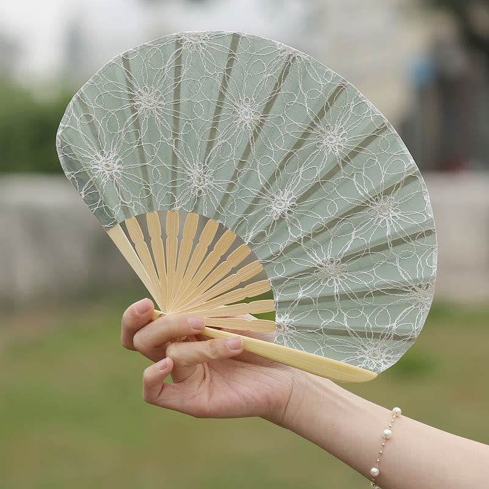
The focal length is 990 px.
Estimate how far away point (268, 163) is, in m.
0.680
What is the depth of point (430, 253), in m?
0.676
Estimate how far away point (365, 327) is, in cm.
68.4
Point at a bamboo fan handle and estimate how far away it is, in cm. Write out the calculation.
Pixel: (294, 358)
Endpoints: (153, 314), (373, 378)
Size in pixels = sqrt((373 - 153)**2 + (378 - 314)**2) = 229 px
True size ~ 15.5 cm
Distance = focal length * true size / size in pixels = 990 * 15.5 / 229 = 67.0 cm
